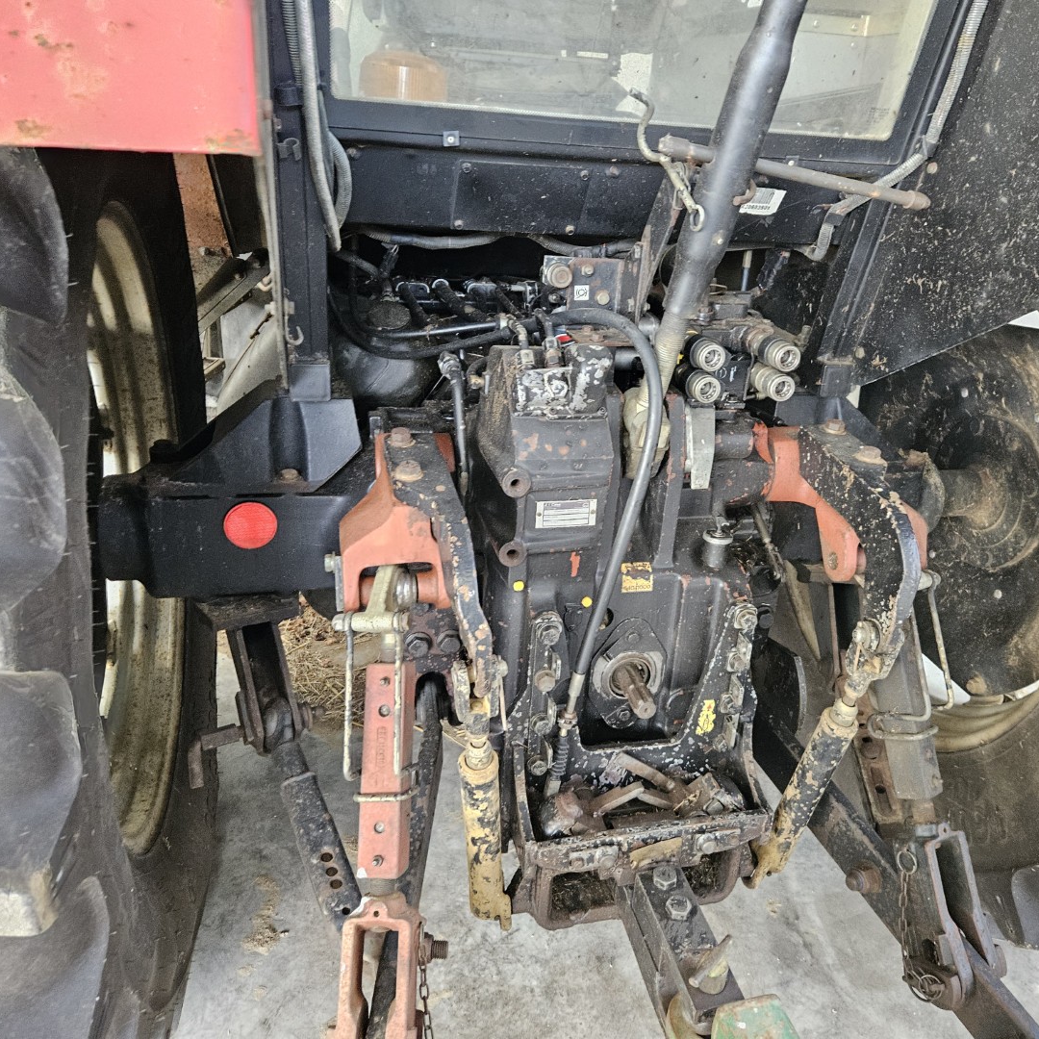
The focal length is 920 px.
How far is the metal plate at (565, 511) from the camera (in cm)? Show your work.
Endpoints: (535, 515), (596, 512)
True span ≈ 9.4 cm
Span in pixels = √((596 - 535)² + (515 - 512)²) = 61 px
Distance from the camera = focal length · true span / span in pixels = 920 · 9.4 / 61 = 141.8 cm
